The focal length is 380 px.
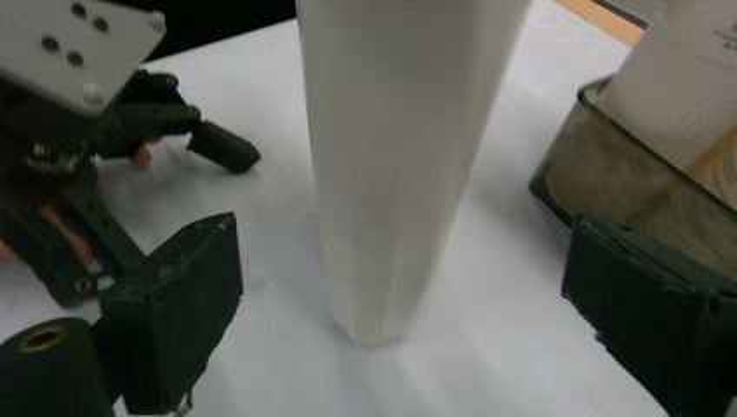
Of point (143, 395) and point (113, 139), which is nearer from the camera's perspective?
point (143, 395)

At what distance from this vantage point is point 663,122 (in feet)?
0.54

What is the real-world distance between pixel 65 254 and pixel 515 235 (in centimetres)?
22.7

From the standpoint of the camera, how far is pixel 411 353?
0.630ft

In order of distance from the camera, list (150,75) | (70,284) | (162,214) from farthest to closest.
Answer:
1. (162,214)
2. (150,75)
3. (70,284)

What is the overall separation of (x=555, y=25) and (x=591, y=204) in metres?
0.24

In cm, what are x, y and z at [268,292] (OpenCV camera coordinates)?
(-5.5, 4.7, 20.9)

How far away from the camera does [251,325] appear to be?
199mm

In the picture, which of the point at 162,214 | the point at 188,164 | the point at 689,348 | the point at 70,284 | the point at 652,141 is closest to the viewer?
the point at 689,348

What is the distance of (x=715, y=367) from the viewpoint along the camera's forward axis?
5.7 cm

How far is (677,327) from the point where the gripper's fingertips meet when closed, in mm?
67

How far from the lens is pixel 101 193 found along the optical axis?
242 millimetres

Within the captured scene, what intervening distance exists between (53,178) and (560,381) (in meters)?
0.25

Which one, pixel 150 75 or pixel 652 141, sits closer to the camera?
pixel 652 141

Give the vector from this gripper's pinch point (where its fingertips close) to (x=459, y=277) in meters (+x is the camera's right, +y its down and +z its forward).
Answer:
(0.044, 0.033, 0.103)

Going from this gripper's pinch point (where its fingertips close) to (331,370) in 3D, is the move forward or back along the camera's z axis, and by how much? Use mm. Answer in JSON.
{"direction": "forward", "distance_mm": 75}

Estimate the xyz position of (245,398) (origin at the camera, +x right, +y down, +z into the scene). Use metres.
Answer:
(-0.058, 0.091, 0.179)

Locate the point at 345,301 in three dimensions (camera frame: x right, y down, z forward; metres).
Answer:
(-0.010, 0.040, 0.163)

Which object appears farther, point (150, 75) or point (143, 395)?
point (150, 75)

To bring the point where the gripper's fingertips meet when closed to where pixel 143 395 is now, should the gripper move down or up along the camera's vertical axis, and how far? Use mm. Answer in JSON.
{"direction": "down", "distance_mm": 25}

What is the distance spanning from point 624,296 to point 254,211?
0.21 meters

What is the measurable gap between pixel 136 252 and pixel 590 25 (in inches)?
16.69

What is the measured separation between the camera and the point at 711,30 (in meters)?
0.14

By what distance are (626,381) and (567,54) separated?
0.899 ft

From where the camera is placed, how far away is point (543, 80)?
0.32 metres

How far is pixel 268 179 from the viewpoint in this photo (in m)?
0.25

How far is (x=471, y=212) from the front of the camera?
0.787ft
